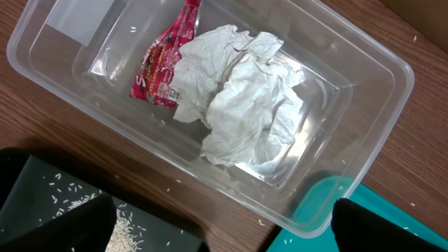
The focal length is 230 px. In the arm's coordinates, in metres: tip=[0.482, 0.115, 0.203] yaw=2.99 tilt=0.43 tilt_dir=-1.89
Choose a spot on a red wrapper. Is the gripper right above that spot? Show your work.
Red wrapper: at (162, 66)
Where the gripper would land: (212, 152)
Gap right in the image ≈ -0.057 m
Gap up in the image ≈ 0.097 m
Image right, in the arm's axes = (cos(yaw), sin(yaw)) = (cos(2.99), sin(2.99)) = (-0.989, 0.151)
Image up, in the arm's axes = (-sin(yaw), cos(yaw)) = (-0.151, -0.989)
Move = gap right × image right + gap up × image up = -0.057 × (-0.989, 0.151) + 0.097 × (-0.151, -0.989) = (0.042, -0.105) m
Target = tip + move = (0.482, 0.115) + (0.042, -0.105) = (0.524, 0.010) m
Distance to move = √(0.042² + (-0.105)²) = 0.113 m
Lined up (within 0.02 m)? 0.113 ≥ 0.02, so no
